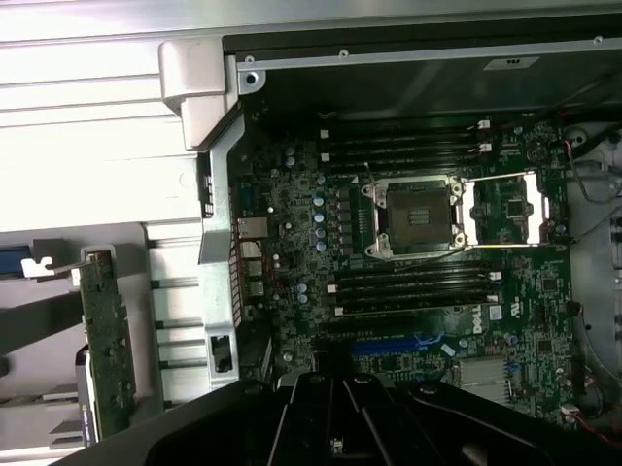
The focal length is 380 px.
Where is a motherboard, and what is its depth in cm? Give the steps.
Pixel: (402, 243)
Edges: (396, 121), (407, 380)
Size in pixels = sqrt((407 - 396)^2 + (380 - 121)^2) = 259 px
Physical size ≈ 24.1 cm
Distance from the camera = focal length * physical size / size in pixels = 380 * 24.1 / 259 = 35.4 cm
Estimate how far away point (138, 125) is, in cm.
36.3
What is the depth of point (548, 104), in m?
0.335
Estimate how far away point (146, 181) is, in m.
0.365
